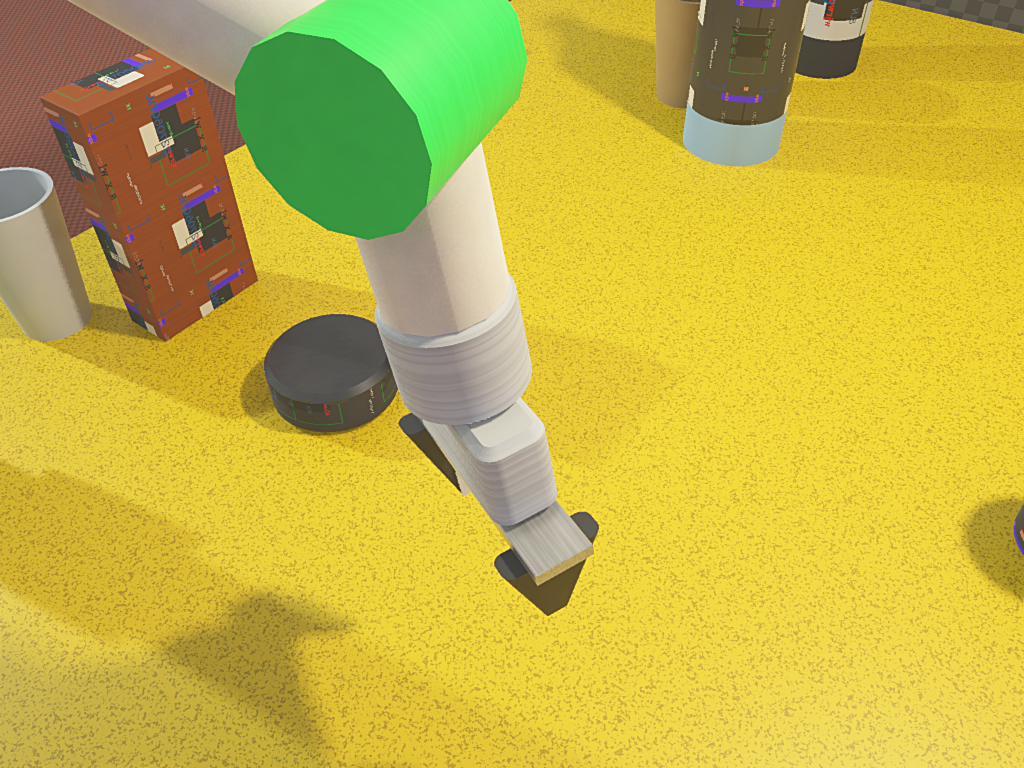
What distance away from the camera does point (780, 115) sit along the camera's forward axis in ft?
2.573

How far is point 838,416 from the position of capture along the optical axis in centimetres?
58.6

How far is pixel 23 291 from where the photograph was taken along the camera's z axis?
0.616 metres

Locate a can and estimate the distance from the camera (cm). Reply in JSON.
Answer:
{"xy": [330, 373], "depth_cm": 57.3}

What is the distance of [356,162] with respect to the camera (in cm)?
22.9

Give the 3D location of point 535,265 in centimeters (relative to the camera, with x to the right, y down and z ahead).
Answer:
(1.8, -9.3, 70.7)

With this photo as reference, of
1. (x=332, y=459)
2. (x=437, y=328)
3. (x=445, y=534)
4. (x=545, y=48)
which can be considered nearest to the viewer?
(x=437, y=328)

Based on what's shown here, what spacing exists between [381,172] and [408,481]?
1.135ft

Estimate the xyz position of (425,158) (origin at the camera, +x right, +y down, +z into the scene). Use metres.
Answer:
(-0.021, -0.055, 0.220)

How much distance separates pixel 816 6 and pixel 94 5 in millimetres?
800

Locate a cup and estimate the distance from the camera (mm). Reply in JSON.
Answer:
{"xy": [38, 258], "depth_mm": 604}

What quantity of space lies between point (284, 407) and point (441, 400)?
0.306m

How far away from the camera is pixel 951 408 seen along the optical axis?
58.9 centimetres

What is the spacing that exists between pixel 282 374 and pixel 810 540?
1.100 feet

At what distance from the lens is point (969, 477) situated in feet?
1.797

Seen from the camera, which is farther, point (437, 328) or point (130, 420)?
point (130, 420)

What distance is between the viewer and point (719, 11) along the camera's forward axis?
72.4 cm

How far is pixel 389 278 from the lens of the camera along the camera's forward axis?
0.268 m

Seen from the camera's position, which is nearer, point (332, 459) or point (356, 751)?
point (356, 751)
